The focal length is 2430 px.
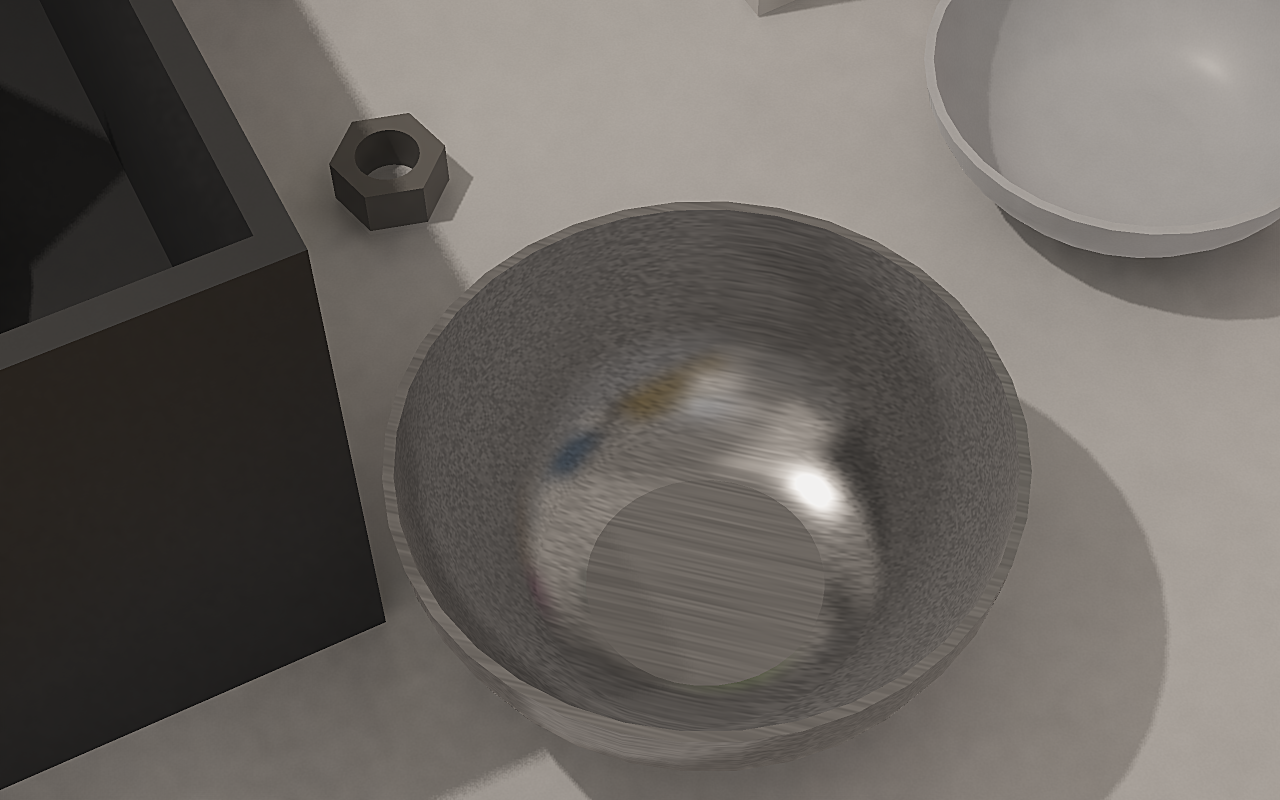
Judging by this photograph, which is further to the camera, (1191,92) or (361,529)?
(1191,92)

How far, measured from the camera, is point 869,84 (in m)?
0.805

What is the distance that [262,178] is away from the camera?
1.851 feet

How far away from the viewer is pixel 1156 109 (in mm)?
791

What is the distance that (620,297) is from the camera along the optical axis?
2.305ft

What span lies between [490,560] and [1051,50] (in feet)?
0.876

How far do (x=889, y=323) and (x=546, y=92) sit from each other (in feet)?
0.574

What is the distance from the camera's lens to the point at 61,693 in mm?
642

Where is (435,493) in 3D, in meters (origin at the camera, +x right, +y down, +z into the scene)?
(-0.056, 0.026, 0.669)

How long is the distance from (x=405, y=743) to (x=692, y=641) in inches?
3.33

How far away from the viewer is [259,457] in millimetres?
603

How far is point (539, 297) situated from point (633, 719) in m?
0.123

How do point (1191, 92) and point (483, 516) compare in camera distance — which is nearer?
point (483, 516)

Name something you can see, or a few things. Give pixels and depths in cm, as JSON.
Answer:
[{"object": "bowl", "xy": [706, 483], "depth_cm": 71.1}]

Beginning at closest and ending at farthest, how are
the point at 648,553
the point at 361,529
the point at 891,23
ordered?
1. the point at 361,529
2. the point at 648,553
3. the point at 891,23

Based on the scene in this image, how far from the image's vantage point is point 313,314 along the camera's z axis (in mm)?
571

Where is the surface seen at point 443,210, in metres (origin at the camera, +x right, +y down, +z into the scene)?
(-0.063, -0.061, 0.778)

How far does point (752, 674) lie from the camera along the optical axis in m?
0.675
